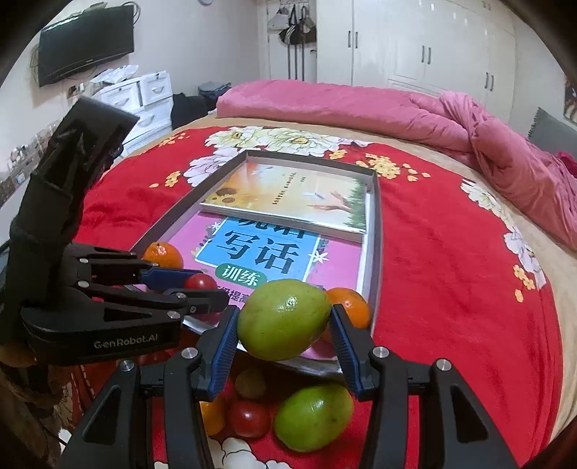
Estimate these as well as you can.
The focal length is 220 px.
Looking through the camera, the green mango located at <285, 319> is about 9.7 centimetres away.
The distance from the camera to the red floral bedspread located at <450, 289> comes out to 18.2 centimetres.
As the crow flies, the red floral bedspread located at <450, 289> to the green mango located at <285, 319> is 19.2 centimetres.
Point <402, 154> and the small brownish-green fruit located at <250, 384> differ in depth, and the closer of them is the small brownish-green fruit located at <250, 384>.
